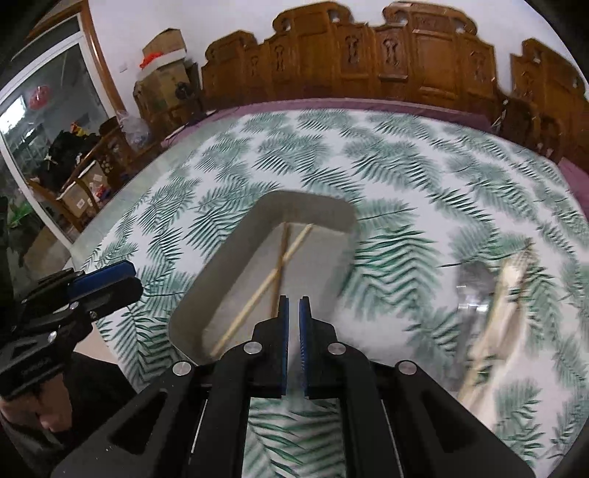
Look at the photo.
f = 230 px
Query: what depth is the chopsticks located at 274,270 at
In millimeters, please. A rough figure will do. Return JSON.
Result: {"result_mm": 262}
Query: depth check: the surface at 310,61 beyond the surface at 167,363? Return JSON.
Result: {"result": true}
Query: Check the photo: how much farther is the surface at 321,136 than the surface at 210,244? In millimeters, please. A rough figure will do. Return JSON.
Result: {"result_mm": 161}
